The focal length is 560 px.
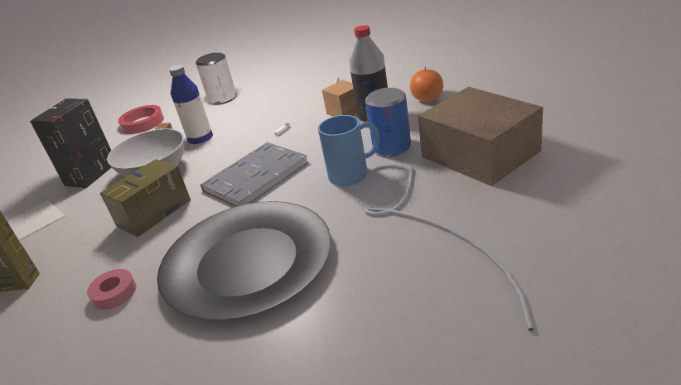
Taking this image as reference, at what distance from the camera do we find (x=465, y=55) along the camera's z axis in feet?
4.56

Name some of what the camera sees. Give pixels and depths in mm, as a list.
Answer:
- block [340, 99]: 1178 mm
- box [146, 197]: 961 mm

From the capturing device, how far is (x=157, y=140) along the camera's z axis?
3.905 ft

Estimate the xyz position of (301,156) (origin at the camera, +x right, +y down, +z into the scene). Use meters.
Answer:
(-0.076, -0.070, 1.075)

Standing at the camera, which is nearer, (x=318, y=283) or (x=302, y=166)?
(x=318, y=283)

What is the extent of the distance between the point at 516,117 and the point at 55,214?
87.1 centimetres

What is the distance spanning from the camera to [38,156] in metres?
1.32

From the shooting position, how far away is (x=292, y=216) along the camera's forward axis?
0.92 metres

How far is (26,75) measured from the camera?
6.130 feet

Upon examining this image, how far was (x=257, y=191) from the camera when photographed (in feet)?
3.30

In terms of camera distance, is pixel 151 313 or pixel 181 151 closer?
pixel 151 313

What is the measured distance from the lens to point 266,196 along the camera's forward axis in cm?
100.7

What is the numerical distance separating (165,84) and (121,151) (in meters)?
0.47

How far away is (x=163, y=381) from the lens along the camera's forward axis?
69.6 cm

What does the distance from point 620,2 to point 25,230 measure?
1.53m

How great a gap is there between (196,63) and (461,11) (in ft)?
2.66

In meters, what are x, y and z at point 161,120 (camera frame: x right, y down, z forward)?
(-0.436, -0.176, 1.362)

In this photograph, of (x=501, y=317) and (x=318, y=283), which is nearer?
(x=501, y=317)
